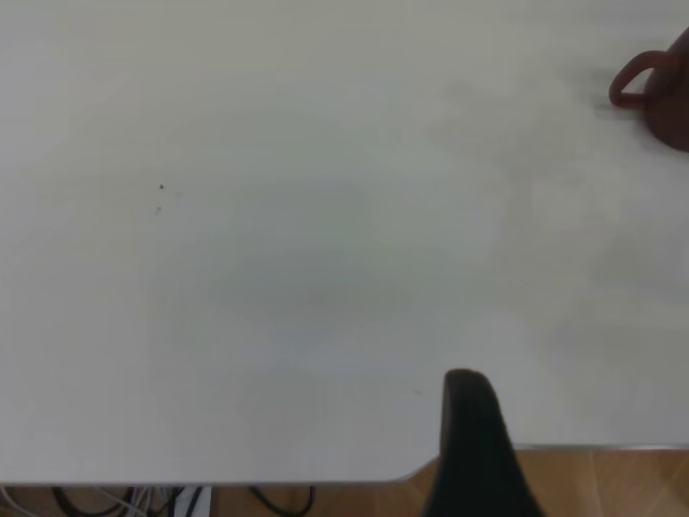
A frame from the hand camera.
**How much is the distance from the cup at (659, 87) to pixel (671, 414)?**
26.2 cm

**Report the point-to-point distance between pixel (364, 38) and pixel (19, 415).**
43.0 cm

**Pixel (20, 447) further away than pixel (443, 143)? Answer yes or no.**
No

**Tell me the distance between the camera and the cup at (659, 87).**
54.5 cm

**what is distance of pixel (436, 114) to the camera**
58.6 cm

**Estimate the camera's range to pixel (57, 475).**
45.4 cm

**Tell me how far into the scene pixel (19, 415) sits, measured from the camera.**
47.0 cm

